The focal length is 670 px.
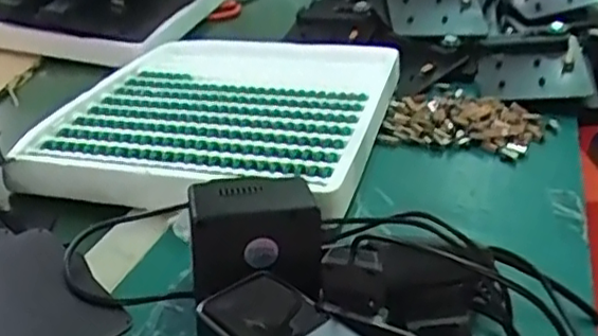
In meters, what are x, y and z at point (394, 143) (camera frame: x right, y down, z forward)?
(0.092, -0.023, 0.649)

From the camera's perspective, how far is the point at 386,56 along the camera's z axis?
2.353ft

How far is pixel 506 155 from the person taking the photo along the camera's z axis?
0.64 meters

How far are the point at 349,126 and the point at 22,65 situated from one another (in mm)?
436

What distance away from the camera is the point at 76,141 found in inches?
22.90

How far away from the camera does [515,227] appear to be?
0.54 meters

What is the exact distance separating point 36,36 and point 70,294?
0.51 m

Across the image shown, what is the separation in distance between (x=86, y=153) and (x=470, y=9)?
546mm

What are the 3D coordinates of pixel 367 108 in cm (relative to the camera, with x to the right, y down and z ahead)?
(6.3, -5.4, 62.1)

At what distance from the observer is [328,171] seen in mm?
514

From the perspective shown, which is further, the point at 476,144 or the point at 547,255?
the point at 476,144

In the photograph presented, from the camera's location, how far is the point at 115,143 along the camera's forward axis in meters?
0.57

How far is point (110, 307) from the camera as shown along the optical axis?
0.38 metres

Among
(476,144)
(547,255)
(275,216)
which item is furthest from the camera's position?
(476,144)

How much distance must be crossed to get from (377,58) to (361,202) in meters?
0.22

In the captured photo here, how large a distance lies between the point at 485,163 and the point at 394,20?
30.6cm

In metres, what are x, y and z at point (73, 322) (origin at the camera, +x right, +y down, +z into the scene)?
(-0.125, 0.086, 0.373)

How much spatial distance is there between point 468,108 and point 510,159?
78mm

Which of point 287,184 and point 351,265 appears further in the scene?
point 287,184

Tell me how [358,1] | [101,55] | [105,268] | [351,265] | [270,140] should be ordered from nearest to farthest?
[351,265] < [105,268] < [270,140] < [101,55] < [358,1]

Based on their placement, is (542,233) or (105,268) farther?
(542,233)

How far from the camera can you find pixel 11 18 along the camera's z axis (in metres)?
0.80

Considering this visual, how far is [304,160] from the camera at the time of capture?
53.7 centimetres
